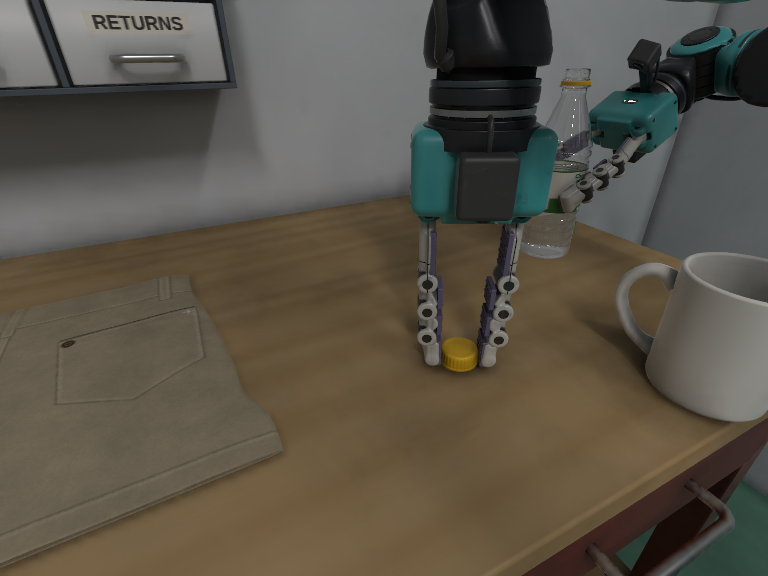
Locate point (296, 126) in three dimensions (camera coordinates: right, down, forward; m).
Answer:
(-0.139, -0.257, 0.629)

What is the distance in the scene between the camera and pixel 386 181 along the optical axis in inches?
29.14

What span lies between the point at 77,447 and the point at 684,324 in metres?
0.415

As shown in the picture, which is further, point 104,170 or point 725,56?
point 104,170

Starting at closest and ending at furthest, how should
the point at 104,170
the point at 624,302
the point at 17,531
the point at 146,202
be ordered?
the point at 17,531
the point at 624,302
the point at 104,170
the point at 146,202

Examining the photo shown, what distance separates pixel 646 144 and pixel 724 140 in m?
0.739

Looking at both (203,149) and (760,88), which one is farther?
(203,149)

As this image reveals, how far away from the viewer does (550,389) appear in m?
0.305

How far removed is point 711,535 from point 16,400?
537 millimetres

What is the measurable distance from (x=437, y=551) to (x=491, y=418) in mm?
100

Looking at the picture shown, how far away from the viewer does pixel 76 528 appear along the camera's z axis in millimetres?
213

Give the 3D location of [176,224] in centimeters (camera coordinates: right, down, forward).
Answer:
(-32.3, -9.9, 61.6)

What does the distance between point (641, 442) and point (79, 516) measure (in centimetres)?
34.3

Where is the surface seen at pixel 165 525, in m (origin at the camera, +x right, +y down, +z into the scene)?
(-0.121, 0.132, 0.219)

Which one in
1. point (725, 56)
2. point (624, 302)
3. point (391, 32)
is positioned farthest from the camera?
point (391, 32)

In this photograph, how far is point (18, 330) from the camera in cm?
37.7

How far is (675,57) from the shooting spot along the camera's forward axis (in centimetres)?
48.9

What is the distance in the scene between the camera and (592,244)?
0.544m

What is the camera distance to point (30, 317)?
1.301 ft

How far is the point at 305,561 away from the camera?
202 mm

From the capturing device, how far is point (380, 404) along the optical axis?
0.966ft

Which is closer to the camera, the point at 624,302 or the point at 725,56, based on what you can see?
the point at 624,302

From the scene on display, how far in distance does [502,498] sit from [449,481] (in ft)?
0.102
